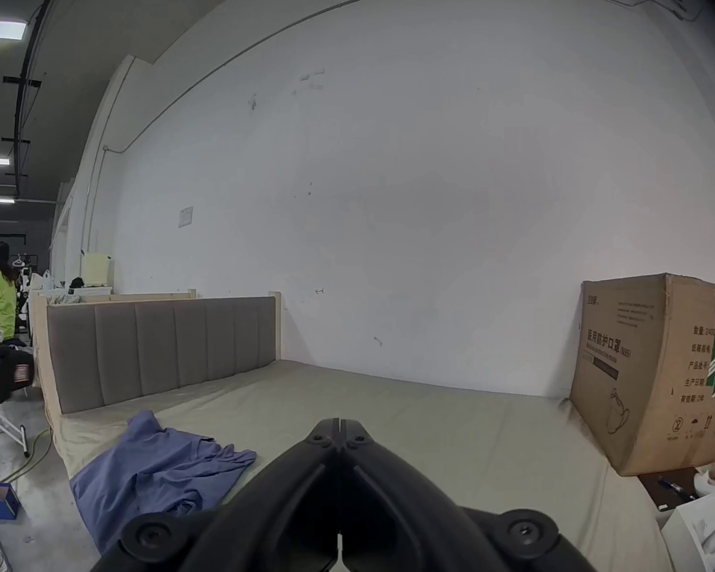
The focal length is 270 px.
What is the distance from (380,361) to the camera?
4.126ft

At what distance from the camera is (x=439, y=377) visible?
1.139 metres

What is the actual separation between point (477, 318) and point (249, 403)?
966 mm

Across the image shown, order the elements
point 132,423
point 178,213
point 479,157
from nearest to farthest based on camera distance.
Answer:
point 132,423 → point 479,157 → point 178,213

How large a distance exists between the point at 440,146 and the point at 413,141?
0.454ft

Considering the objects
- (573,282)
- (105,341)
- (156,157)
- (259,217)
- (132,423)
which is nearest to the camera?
(132,423)

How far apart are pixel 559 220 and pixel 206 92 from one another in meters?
3.085

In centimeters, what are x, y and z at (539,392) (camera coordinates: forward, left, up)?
(94.7, -80.5, -44.0)

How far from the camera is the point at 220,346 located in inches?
42.55

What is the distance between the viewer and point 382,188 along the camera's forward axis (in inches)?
50.48

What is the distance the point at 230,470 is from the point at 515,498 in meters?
0.609

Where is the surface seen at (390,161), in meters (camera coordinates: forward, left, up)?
(1.269, -0.173, 0.623)

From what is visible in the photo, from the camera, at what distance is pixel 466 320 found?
1.107 meters

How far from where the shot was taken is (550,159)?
954 millimetres

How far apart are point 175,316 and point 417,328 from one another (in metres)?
1.026

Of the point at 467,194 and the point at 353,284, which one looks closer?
the point at 467,194

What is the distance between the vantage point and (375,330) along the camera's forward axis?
1274 millimetres

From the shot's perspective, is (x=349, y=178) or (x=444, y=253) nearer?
(x=444, y=253)

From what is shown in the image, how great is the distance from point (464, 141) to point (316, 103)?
0.950 m

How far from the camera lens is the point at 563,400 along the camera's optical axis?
2.812ft

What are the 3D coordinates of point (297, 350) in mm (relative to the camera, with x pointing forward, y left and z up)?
(1450, 335, -358)

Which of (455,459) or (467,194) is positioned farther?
(467,194)

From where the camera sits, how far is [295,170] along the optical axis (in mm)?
1496
